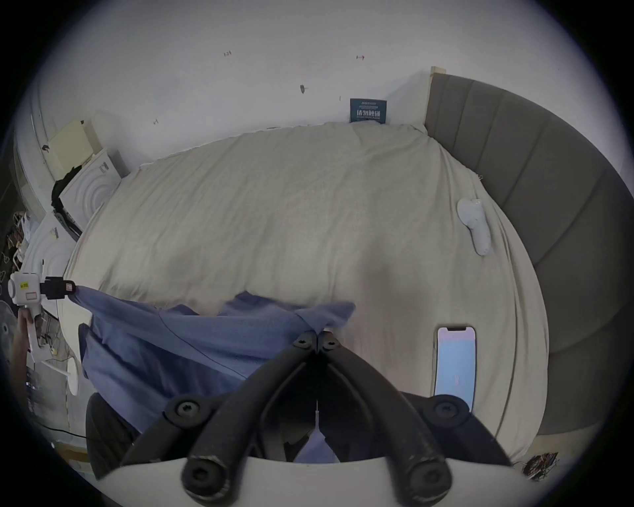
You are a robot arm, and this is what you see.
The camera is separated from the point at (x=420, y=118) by 26.7 inches.
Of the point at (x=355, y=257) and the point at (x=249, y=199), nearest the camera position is the point at (x=355, y=257).
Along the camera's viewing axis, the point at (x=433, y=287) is 9.5 inches out.
